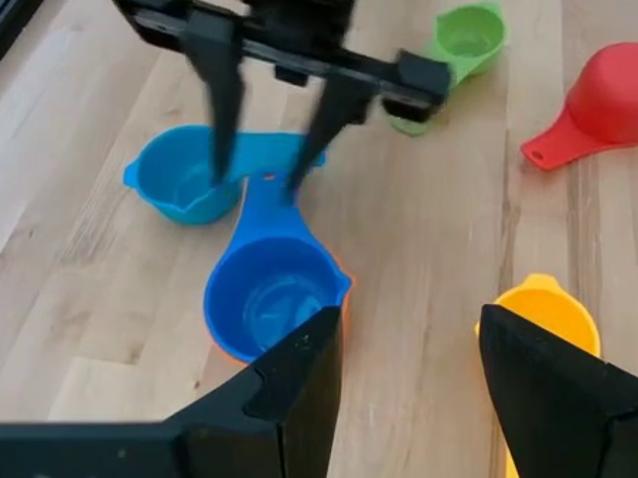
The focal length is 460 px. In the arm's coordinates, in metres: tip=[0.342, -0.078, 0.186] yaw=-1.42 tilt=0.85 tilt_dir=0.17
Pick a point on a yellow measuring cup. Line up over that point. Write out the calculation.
Yellow measuring cup: at (538, 299)
Where the gripper would land: (392, 435)
Error right in the image ~ 0.090 m
Error up in the image ~ 0.074 m
Image right, in the arm's axes = (cos(yaw), sin(yaw)) = (cos(-1.42), sin(-1.42)) = (0.150, -0.989)
Image up, in the arm's axes = (-sin(yaw), cos(yaw)) = (0.989, 0.150)
Move = error right * image right + error up * image up = 0.090 * (0.150, -0.989) + 0.074 * (0.989, 0.150) = (0.087, -0.078) m
Target = tip + move = (0.342, -0.078) + (0.087, -0.078) = (0.429, -0.156) m
Distance to move = sqrt(0.087**2 + (-0.078)**2) = 0.117 m
Lined up before the move (within 0.02 m)? 0.117 >= 0.02, so no
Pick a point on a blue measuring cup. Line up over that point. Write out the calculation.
Blue measuring cup: at (276, 280)
Where the gripper would land: (392, 435)
Error right in the image ~ -0.075 m
Error up in the image ~ 0.091 m
Image right, in the arm's axes = (cos(yaw), sin(yaw)) = (cos(-1.42), sin(-1.42)) = (0.150, -0.989)
Image up, in the arm's axes = (-sin(yaw), cos(yaw)) = (0.989, 0.150)
Move = error right * image right + error up * image up = -0.075 * (0.150, -0.989) + 0.091 * (0.989, 0.150) = (0.079, 0.088) m
Target = tip + move = (0.342, -0.078) + (0.079, 0.088) = (0.421, 0.010) m
Distance to move = sqrt(0.079**2 + 0.088**2) = 0.118 m
Lined up before the move (within 0.02 m)? 0.118 >= 0.02, so no
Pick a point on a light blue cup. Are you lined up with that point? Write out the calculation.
Light blue cup: at (170, 171)
Where the gripper would land: (392, 435)
Error right in the image ~ -0.168 m
Error up in the image ~ 0.186 m
Image right, in the arm's axes = (cos(yaw), sin(yaw)) = (cos(-1.42), sin(-1.42)) = (0.150, -0.989)
Image up, in the arm's axes = (-sin(yaw), cos(yaw)) = (0.989, 0.150)
Move = error right * image right + error up * image up = -0.168 * (0.150, -0.989) + 0.186 * (0.989, 0.150) = (0.159, 0.194) m
Target = tip + move = (0.342, -0.078) + (0.159, 0.194) = (0.501, 0.116) m
Distance to move = sqrt(0.159**2 + 0.194**2) = 0.251 m
Lined up (within 0.02 m)? 0.251 >= 0.02, so no
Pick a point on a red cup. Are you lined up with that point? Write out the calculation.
Red cup: at (623, 96)
Where the gripper would land: (392, 435)
Error right in the image ~ 0.174 m
Error up in the image ~ 0.226 m
Image right, in the arm's axes = (cos(yaw), sin(yaw)) = (cos(-1.42), sin(-1.42)) = (0.150, -0.989)
Image up, in the arm's axes = (-sin(yaw), cos(yaw)) = (0.989, 0.150)
Move = error right * image right + error up * image up = 0.174 * (0.150, -0.989) + 0.226 * (0.989, 0.150) = (0.250, -0.138) m
Target = tip + move = (0.342, -0.078) + (0.250, -0.138) = (0.592, -0.216) m
Distance to move = sqrt(0.250**2 + (-0.138)**2) = 0.286 m
Lined up (within 0.02 m)? 0.286 >= 0.02, so no
